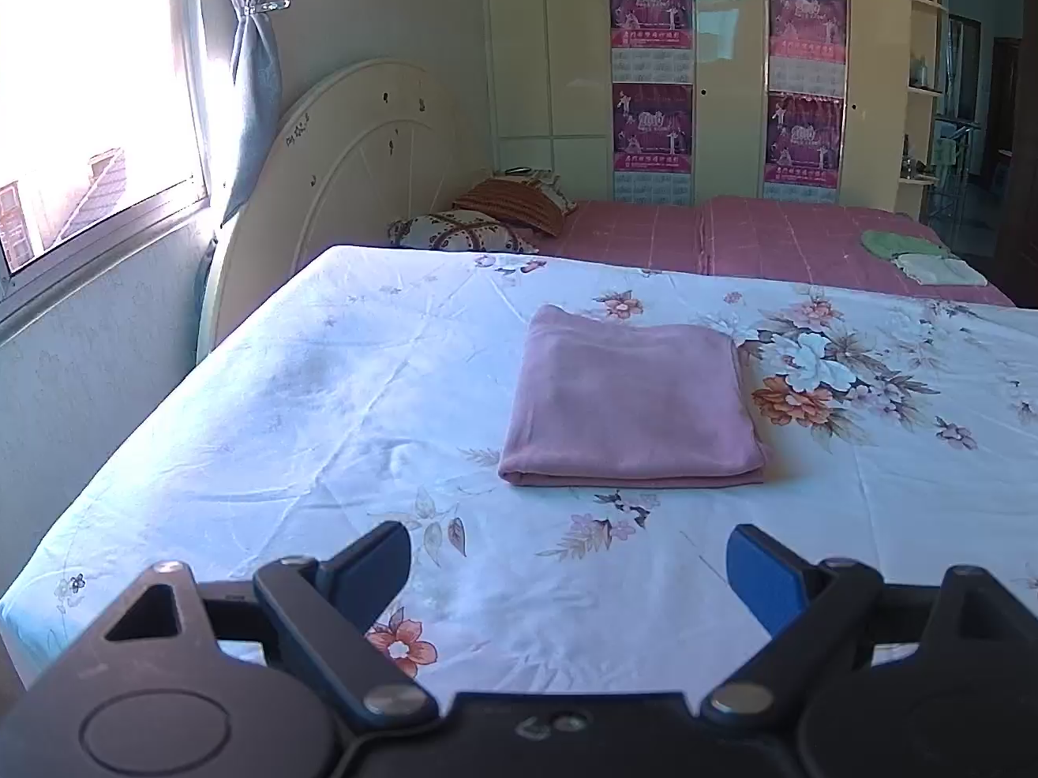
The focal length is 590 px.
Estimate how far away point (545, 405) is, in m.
0.580
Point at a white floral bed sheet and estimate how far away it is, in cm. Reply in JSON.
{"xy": [335, 410], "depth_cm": 63.5}
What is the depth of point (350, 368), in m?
0.707
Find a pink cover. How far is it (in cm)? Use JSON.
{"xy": [745, 237], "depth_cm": 183.7}
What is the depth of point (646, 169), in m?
2.782
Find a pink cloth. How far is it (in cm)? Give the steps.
Position in the image: (632, 402)
Opposite edges: (515, 392), (755, 426)
Apparent size = √((755 - 515)² + (426 - 392)²) = 242 px
True size ≈ 24.3 cm
Depth = focal length × true size / apparent size = 590 × 24.3 / 242 = 59.2 cm
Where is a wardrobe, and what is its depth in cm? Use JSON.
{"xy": [729, 63], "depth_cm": 243.0}
